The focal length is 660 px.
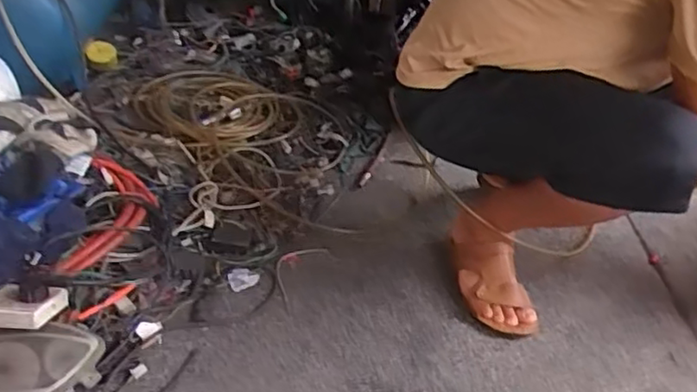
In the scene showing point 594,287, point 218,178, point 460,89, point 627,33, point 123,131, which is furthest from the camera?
point 123,131

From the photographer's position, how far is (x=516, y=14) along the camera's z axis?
96.3cm

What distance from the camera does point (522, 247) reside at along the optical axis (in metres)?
1.17

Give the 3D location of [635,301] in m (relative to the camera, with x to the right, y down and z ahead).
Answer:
(0.521, 0.192, 1.158)

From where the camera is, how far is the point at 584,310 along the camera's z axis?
1127 millimetres

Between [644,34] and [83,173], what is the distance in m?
0.99

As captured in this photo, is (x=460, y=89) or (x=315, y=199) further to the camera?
(x=315, y=199)

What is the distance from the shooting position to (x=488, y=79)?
0.98m

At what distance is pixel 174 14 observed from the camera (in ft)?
6.82

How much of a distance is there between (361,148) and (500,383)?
2.293 ft

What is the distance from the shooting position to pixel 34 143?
4.027ft

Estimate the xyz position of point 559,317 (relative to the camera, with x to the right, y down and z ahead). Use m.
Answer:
(0.366, 0.211, 1.114)

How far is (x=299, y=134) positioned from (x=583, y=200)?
2.362ft

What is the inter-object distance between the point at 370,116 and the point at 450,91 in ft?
2.09

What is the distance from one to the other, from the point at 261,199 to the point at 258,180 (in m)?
0.07

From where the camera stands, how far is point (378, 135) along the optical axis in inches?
63.19

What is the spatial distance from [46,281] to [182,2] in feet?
4.27

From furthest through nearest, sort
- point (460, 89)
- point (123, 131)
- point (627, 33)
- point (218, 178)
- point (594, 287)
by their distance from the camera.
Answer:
1. point (123, 131)
2. point (218, 178)
3. point (594, 287)
4. point (460, 89)
5. point (627, 33)

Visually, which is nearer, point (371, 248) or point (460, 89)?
point (460, 89)

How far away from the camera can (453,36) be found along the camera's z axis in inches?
39.24

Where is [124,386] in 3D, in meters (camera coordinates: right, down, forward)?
(-0.323, 0.275, 0.959)

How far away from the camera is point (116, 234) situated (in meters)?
1.09

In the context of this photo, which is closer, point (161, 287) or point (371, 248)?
point (161, 287)
